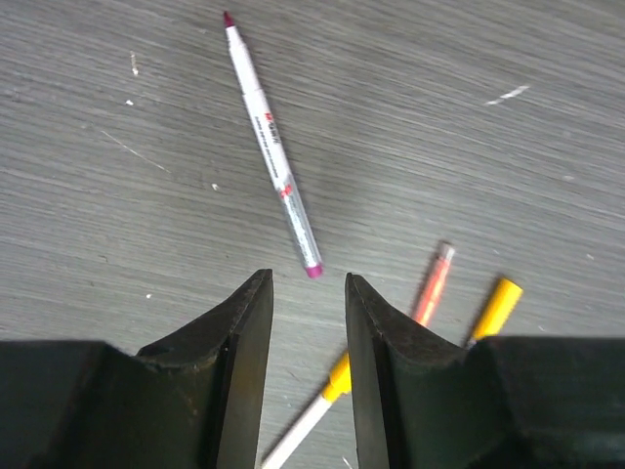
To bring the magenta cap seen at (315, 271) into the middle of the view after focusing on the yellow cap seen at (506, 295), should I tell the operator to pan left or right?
Left
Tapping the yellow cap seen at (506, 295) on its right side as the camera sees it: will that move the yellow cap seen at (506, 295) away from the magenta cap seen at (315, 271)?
No
